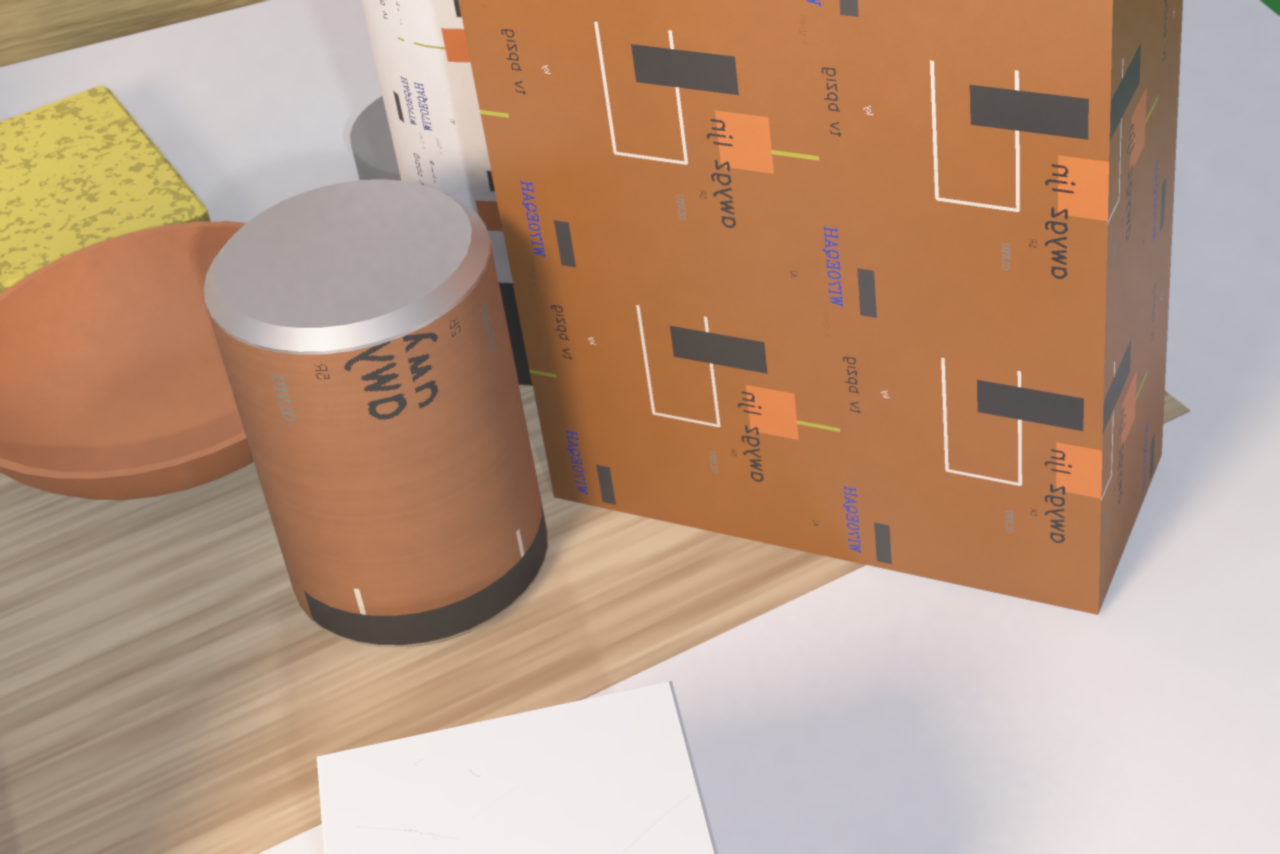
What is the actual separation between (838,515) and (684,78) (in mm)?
136

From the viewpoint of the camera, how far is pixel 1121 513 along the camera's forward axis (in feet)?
1.848

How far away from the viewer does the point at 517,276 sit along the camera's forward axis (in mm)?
572

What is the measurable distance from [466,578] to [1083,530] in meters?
0.163

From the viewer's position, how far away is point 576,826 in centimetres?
41.0

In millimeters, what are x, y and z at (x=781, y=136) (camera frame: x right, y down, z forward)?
(34, -69, 505)

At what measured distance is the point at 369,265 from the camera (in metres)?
0.532

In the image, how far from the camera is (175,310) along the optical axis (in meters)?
0.705

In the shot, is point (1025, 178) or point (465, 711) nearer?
point (1025, 178)

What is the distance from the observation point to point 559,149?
0.537 metres

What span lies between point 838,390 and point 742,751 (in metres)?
0.096

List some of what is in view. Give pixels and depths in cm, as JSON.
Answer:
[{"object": "can", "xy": [382, 409], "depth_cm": 52.6}]

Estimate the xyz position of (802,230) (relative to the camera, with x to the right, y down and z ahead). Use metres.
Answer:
(0.040, -0.048, 0.520)

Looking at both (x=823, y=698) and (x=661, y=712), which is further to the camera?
(x=823, y=698)

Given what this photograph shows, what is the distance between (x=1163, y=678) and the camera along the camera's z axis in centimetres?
54.1

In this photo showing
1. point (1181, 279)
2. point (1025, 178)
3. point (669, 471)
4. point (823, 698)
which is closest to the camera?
point (1025, 178)

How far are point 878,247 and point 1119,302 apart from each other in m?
0.059

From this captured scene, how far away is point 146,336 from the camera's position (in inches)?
27.62
